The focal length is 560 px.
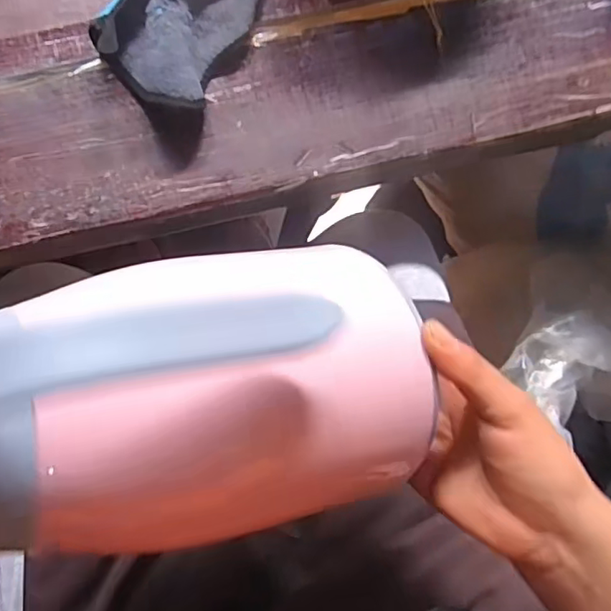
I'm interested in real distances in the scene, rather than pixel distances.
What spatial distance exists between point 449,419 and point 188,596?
24.0 cm

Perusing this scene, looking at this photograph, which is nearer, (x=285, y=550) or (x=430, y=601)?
(x=430, y=601)

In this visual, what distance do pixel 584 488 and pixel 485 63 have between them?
304mm

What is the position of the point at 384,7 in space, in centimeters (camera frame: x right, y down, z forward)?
(6.2, -23.6, 42.9)

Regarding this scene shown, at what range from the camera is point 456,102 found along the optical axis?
426 millimetres

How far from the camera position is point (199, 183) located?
396mm

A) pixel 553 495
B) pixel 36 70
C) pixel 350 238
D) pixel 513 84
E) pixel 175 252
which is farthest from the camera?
pixel 175 252

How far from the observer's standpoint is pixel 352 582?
1.566 feet

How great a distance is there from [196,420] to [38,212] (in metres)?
0.242

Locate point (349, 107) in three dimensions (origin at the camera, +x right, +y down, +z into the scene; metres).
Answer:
(0.033, -0.151, 0.417)

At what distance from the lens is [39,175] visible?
15.12 inches

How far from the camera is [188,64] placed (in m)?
0.376

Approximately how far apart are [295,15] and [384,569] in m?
0.435

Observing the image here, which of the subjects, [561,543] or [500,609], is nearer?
[561,543]

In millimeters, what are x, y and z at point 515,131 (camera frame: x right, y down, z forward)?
(154, -131, 427)

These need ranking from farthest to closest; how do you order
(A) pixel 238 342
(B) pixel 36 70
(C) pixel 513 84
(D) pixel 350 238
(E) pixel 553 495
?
(D) pixel 350 238
(C) pixel 513 84
(B) pixel 36 70
(E) pixel 553 495
(A) pixel 238 342

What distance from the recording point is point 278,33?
0.417 meters

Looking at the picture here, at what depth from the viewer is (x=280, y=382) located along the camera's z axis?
0.240m

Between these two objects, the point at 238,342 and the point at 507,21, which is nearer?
the point at 238,342

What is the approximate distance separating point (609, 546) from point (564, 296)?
1.070 feet

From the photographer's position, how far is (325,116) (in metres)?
0.414

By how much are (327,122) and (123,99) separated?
15.5cm

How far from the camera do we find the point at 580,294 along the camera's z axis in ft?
1.873
